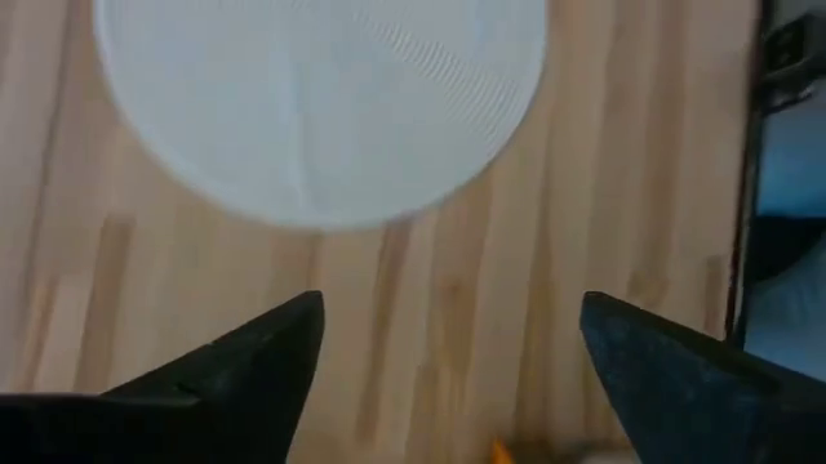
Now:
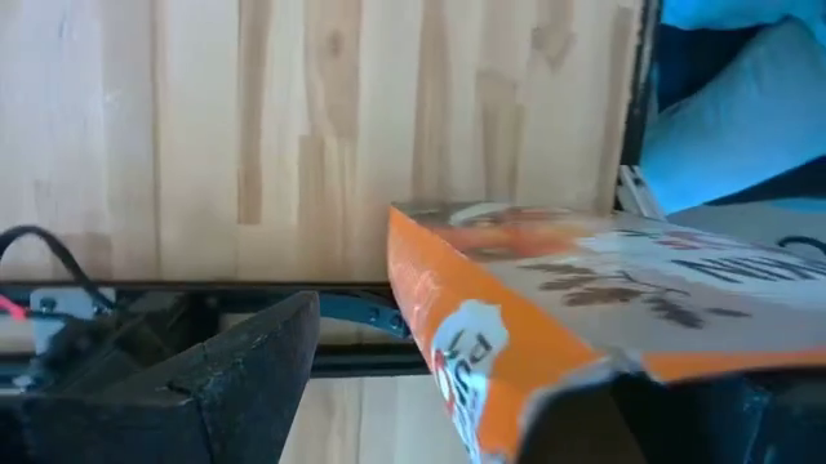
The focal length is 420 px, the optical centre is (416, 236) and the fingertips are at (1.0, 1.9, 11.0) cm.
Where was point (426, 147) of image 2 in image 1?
[529, 384]
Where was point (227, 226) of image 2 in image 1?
[345, 451]
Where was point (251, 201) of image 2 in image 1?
[368, 426]
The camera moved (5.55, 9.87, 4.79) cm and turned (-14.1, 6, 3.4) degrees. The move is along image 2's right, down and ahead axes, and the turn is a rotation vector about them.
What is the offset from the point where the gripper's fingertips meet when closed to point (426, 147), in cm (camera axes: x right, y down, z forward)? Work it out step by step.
Same point in image 1: (529, 384)
Lens distortion: small
Without the rotation = (529, 384) rotated by (14.1, -6, -3.4) degrees = (483, 268)
Shift in y = 268 − 147 = 121 px
Pixels from centre = 268 − 236 = 32 px
Depth = (focal length × move down − pixels from centre × move ahead) / shift = (420 × 9.87 − 32 × 4.79) / 121 = (4145.4 − 153.28) / 121 = 3992.12 / 121 = 33.0 cm
Right of the camera = (x − centre x) × depth / focal length = (426 − 416) × 33.0 / 420 = 0.8 cm
Down from the camera = (y − centre y) × depth / focal length = (147 − 236) × 33.0 / 420 = -7.0 cm
Offset = (right, down, depth) − fingertips = (0.8, -7.0, 33.0) − (1.0, 1.9, 11.0) = (-0.2, -8.9, 22.0) cm
Would closing now pinch that exact spot? no
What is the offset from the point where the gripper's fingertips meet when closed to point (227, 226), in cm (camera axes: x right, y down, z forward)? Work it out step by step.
Same point in image 1: (345, 451)
Lens distortion: small
Without the rotation = (345, 451) rotated by (14.1, -6, -3.4) degrees = (316, 341)
Shift in y = 341 − 226 = 115 px
Pixels from centre = 341 − 236 = 105 px
Depth = (focal length × move down − pixels from centre × move ahead) / shift = (420 × 9.87 − 105 × 4.79) / 115 = (4145.4 − 502.95) / 115 = 3642.45 / 115 = 31.7 cm
Right of the camera = (x − centre x) × depth / focal length = (227 − 416) × 31.7 / 420 = -14.3 cm
Down from the camera = (y − centre y) × depth / focal length = (226 − 236) × 31.7 / 420 = -0.8 cm
Offset = (right, down, depth) − fingertips = (-14.3, -0.8, 31.7) − (1.0, 1.9, 11.0) = (-15.3, -2.7, 20.7) cm
Would closing now pinch that exact spot? no
